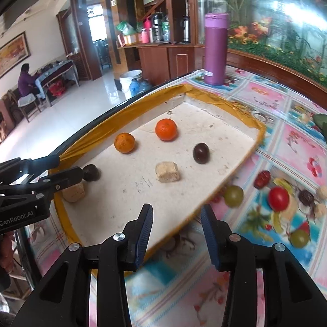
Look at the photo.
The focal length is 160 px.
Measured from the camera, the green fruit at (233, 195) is 15.8 cm away.
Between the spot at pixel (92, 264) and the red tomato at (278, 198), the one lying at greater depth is the red tomato at (278, 198).
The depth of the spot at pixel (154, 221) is 16.8 cm.
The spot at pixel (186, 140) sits 24.4 cm from the camera.
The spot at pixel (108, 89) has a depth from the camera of 239.7 cm.
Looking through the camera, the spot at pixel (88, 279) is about 5.6 cm away.
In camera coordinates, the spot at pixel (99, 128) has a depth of 22.8 cm.
